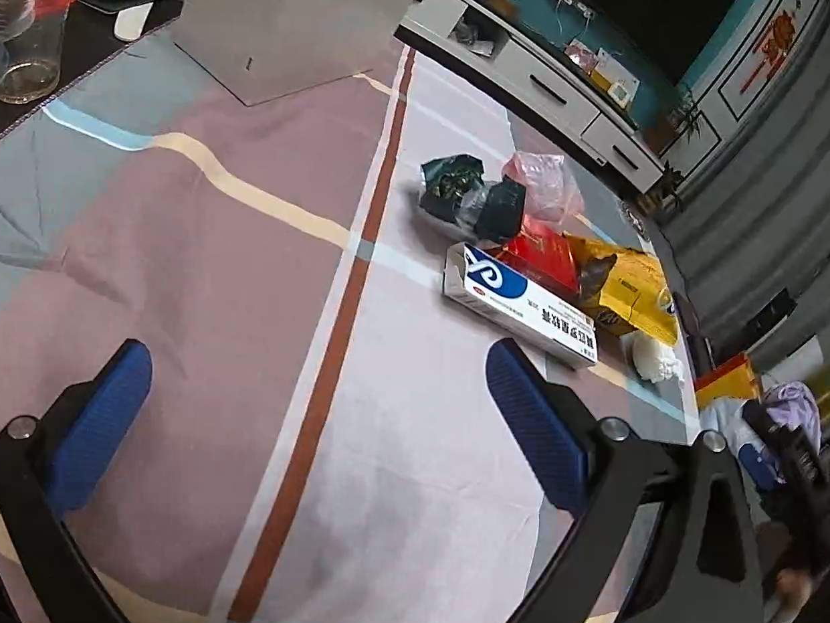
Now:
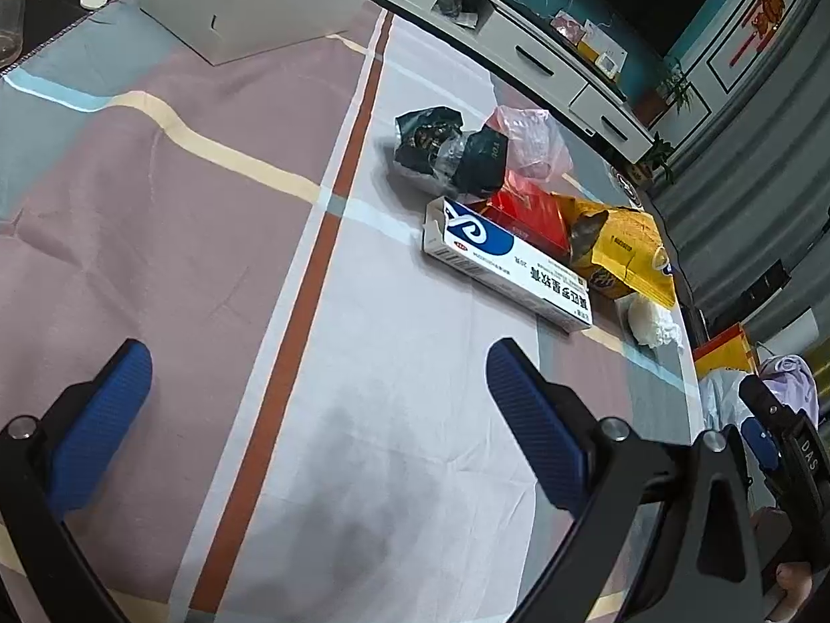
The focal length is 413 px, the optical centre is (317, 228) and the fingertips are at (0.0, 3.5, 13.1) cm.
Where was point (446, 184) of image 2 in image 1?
[468, 232]
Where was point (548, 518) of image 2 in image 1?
[551, 535]
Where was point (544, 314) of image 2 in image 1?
[552, 352]
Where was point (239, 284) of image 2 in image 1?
[275, 324]
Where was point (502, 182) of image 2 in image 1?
[519, 228]
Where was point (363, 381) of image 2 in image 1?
[385, 415]
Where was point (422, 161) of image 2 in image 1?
[446, 209]
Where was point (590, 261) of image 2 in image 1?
[597, 303]
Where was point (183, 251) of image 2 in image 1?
[222, 293]
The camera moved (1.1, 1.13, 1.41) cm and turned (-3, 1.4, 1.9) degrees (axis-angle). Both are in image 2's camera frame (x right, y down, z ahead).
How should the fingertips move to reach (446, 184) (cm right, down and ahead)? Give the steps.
Same point in image 1: (468, 232)
Lens distortion: small
Without the rotation = (468, 232) rotated by (3, -1.4, -1.9) degrees = (457, 206)
Shift in y = 206 − 184 = 22 px
Pixels from centre = 206 − 228 = -22 px
Depth = (focal length × move down − pixels from centre × move ahead) ÷ shift = (413 × 1.13 − (-22) × 1.41) ÷ 22 = (466.69 − (-31.02)) ÷ 22 = 497.71 ÷ 22 = 22.6 cm
Right of the camera ≈ 7.3 cm
Down from the camera ≈ -2.5 cm
Offset = (right, down, depth) − fingertips = (7.3, -2.5, 22.6) − (0.0, 3.5, 13.1) = (7.3, -6.0, 9.5) cm
Is that point where the fingertips would close? no
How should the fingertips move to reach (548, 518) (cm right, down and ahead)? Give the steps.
Same point in image 1: (551, 535)
Lens distortion: too large to triangulate
Estimated depth ≈ 15.4 cm
Right of the camera ≈ 12.4 cm
Down from the camera ≈ 15.6 cm
Offset = (right, down, depth) − fingertips = (12.4, 15.6, 15.4) − (0.0, 3.5, 13.1) = (12.4, 12.1, 2.3) cm
Is that point where the fingertips would close? no
